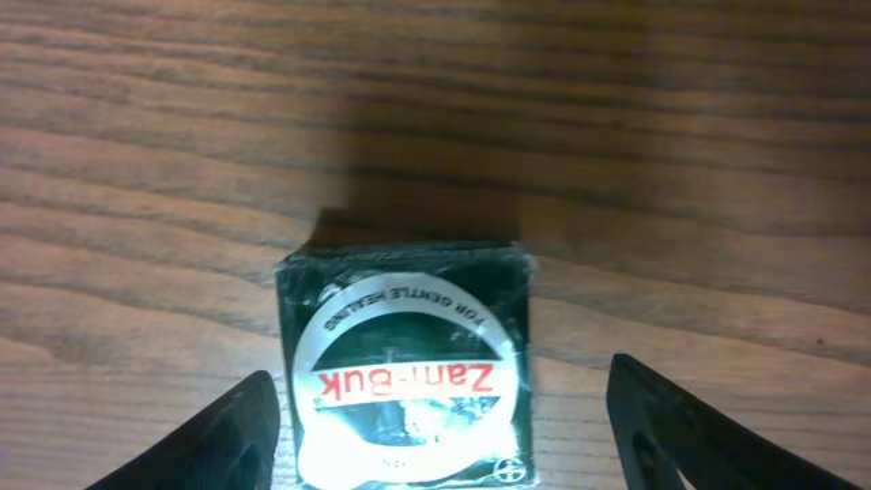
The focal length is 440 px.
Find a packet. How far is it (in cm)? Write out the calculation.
Location: (406, 313)
Edge pixels: (287, 368), (526, 363)
Apparent size = √((526 − 287)² + (368 − 363)²) = 239 px
Physical size ≈ 5.9 cm
Depth = focal length × physical size / apparent size = 440 × 5.9 / 239 = 10.9 cm
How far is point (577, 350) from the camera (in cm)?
13.2
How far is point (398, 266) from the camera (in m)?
0.107
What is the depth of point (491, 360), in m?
0.107
